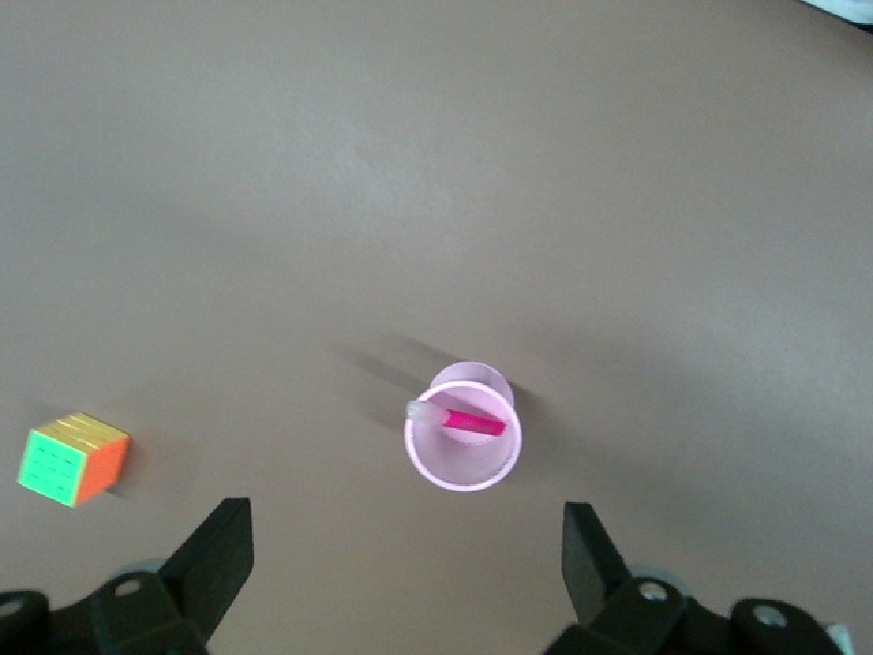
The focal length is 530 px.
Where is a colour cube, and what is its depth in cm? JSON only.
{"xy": [74, 456], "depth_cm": 49.7}
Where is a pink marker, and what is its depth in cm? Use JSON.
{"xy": [419, 410], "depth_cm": 40.1}
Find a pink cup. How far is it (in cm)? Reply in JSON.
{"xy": [459, 460], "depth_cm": 46.5}
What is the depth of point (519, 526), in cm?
51.7
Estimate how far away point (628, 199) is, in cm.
46.3
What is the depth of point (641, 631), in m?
0.092
